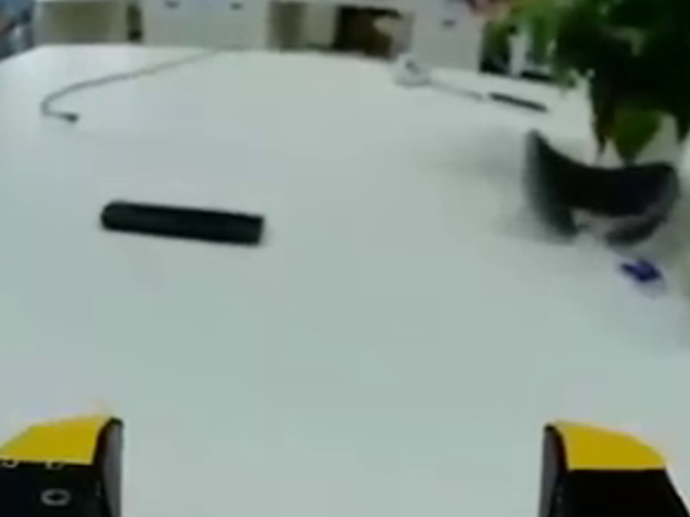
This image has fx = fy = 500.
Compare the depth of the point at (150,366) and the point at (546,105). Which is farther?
The point at (546,105).
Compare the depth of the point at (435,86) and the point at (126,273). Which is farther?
The point at (435,86).
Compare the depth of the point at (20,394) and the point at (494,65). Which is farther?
The point at (494,65).
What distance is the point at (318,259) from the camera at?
Roughly 41.4 cm.
